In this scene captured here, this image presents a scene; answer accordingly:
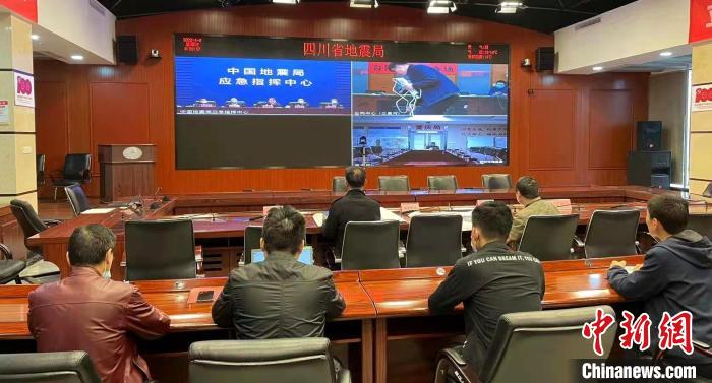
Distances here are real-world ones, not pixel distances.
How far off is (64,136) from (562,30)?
8.44 m

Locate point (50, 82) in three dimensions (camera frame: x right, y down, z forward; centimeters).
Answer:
(-473, -169, 863)

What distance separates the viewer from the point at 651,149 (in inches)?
401

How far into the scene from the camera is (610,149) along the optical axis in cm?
1041

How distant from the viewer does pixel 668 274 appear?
220 cm

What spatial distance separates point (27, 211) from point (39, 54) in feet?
16.2

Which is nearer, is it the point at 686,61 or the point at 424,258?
the point at 424,258

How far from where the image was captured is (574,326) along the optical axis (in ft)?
5.68

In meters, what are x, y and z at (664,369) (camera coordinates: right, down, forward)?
(1.17, 0.67, 2.11)

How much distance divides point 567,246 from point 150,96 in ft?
22.7

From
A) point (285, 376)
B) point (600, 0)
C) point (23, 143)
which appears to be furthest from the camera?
point (600, 0)

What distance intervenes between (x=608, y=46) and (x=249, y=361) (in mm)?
8557

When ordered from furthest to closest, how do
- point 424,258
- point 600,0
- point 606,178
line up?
1. point 606,178
2. point 600,0
3. point 424,258

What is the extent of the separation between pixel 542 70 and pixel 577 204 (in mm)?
4550

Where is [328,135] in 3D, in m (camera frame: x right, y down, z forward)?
(-0.46, -0.92, 9.16)

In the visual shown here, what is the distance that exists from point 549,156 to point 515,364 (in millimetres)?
8927

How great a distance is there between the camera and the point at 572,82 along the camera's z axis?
10.1m

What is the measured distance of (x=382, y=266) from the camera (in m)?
3.85

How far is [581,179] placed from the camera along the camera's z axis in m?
10.3

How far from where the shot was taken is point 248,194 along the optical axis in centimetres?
652

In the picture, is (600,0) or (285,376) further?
(600,0)

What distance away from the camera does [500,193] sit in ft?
21.1

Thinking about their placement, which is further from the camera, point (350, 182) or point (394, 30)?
point (394, 30)
